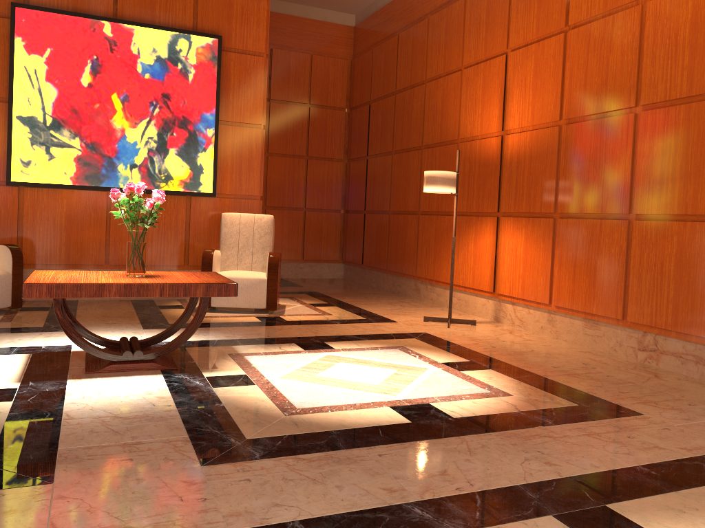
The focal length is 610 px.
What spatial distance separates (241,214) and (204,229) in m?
0.59

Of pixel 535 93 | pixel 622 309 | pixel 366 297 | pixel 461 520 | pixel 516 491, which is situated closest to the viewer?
pixel 461 520

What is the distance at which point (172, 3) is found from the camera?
253 inches

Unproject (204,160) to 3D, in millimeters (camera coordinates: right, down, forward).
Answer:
(-1589, -853, 6566)

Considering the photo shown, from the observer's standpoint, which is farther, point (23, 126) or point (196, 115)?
point (196, 115)

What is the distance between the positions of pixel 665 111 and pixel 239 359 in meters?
3.41

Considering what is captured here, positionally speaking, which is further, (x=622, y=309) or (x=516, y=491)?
(x=622, y=309)

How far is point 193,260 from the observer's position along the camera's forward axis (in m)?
6.63

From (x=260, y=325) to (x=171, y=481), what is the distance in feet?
10.3

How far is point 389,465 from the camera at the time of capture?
239 cm

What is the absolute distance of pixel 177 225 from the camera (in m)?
6.55

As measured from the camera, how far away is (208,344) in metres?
4.42

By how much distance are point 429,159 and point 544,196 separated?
82.6 inches

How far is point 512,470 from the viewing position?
2397mm

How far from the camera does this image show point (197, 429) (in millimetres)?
2691

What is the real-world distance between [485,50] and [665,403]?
160 inches

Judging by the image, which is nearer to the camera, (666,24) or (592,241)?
(666,24)

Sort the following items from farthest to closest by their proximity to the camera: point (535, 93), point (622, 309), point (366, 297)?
point (366, 297) > point (535, 93) > point (622, 309)

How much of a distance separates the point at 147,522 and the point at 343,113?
822 cm

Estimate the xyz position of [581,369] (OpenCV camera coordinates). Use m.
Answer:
(1.57, 0.89, 4.18)

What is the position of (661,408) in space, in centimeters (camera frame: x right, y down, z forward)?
(170, 93, 335)

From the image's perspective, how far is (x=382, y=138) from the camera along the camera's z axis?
27.8ft

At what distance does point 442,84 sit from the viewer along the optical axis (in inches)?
278
